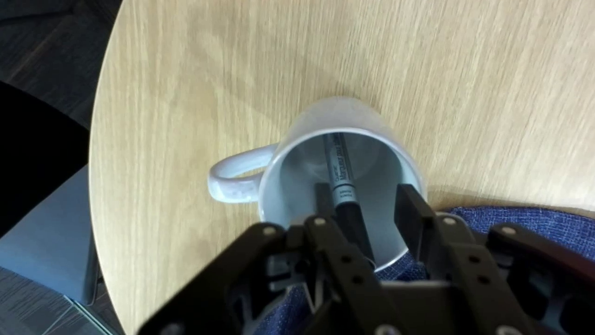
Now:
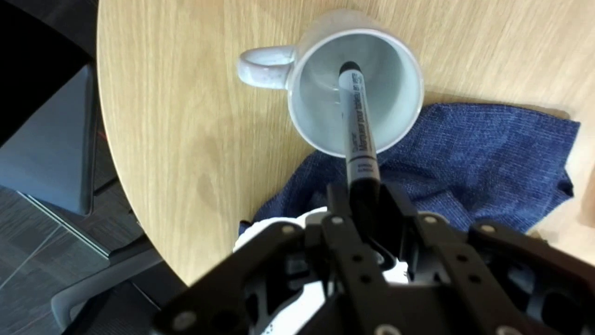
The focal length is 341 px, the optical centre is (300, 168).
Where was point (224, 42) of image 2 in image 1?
[218, 143]
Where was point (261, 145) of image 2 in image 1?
hidden
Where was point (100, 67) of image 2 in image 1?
[91, 168]
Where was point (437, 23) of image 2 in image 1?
[449, 120]
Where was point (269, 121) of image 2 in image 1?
hidden
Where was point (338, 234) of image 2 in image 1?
on the gripper
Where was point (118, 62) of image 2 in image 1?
[109, 164]
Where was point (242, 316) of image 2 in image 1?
on the gripper
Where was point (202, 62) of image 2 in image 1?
[195, 163]
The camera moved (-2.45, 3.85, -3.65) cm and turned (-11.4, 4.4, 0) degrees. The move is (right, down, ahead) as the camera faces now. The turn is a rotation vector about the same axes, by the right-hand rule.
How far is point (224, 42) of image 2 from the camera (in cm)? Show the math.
Same point in image 1: (218, 143)
Lens distortion: small
Corrected for the turn = (218, 143) rotated by (11.4, -4.4, 0) degrees = (186, 71)
Parallax in x = 186 − 224 = -38 px
Pixels from centre = 186 − 300 = -114 px
Depth = (focal length × move right − pixels from centre × move ahead) / parallax = (341 × (-2.45) − (-114) × (-3.65)) / (-38) = (-835.45 − 416.1) / (-38) = -1251.55 / (-38) = 32.9 cm
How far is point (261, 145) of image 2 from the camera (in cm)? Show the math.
Same point in image 1: hidden, so can't triangulate
Depth by eye ≈ 38.5 cm
